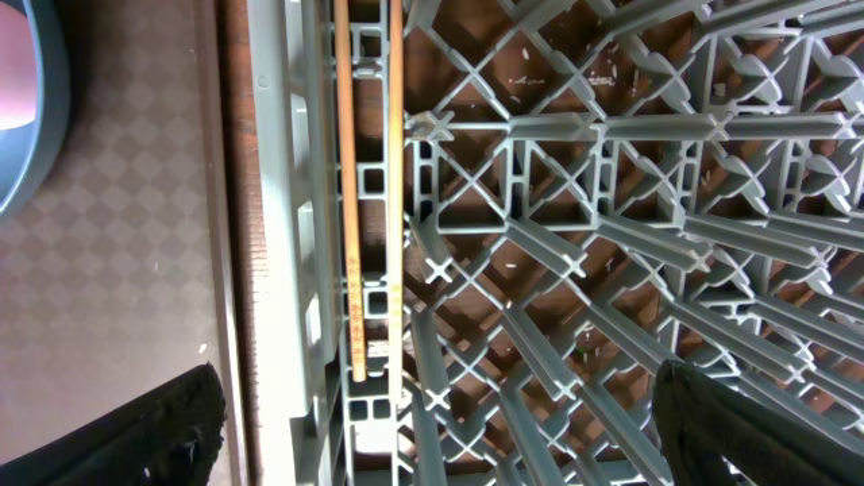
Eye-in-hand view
**Compute the x-y correction (gripper frame, no approach) needed to point the gripper at the blue plate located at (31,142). Report lengths in millimetres. Reply in plain English.**
Shift 160 millimetres left and 35 millimetres up.

